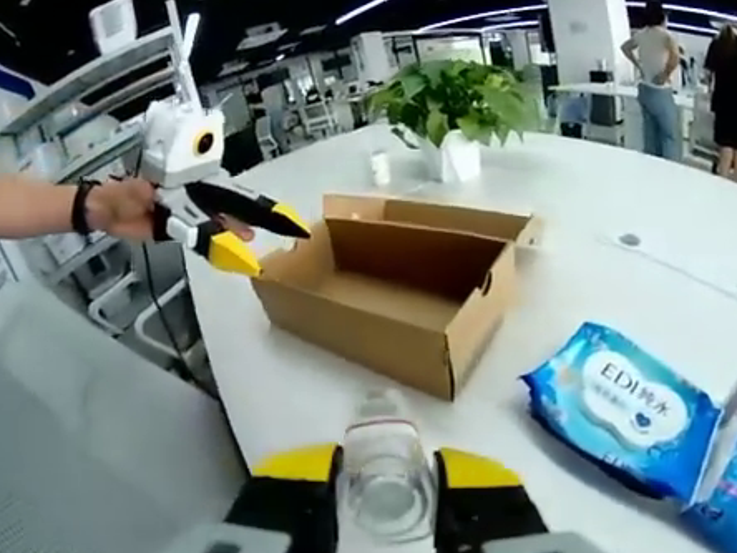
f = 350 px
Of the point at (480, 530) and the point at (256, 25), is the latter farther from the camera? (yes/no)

yes

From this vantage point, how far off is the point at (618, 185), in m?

0.61 m

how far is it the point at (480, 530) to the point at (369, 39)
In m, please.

6.75 m

